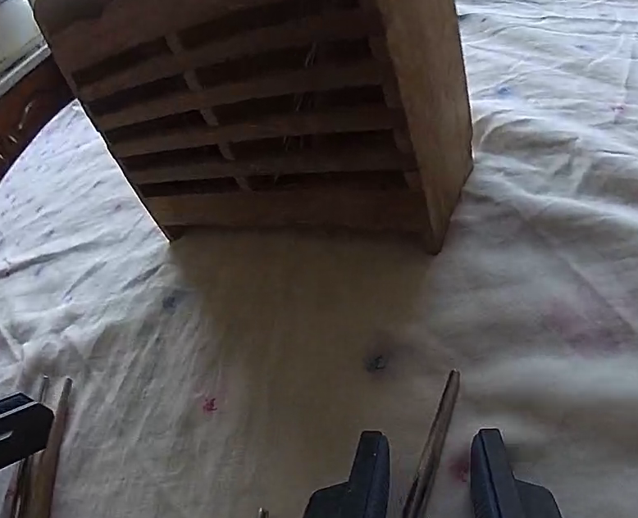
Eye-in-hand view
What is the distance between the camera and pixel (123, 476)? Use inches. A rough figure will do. The camera is 6 in from pixel (123, 476).
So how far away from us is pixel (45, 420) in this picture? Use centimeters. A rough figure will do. Maybe 16 cm.
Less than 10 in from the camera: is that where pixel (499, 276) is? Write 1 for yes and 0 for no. 1
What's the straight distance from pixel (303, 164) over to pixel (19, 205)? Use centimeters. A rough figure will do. 32 cm
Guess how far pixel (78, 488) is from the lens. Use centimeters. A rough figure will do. I'd say 14 cm.
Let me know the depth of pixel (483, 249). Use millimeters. It's roughly 156 mm from the lens.
